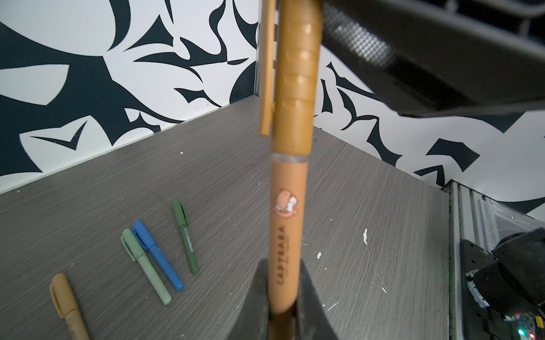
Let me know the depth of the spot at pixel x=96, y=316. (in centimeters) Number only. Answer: 24.3
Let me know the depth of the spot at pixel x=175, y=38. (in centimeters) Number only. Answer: 48.8
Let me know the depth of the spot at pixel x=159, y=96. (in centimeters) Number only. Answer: 51.6
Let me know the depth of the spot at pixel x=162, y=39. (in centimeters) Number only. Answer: 46.5
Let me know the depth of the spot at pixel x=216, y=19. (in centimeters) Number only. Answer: 55.1
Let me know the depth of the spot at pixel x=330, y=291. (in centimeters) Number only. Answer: 30.5
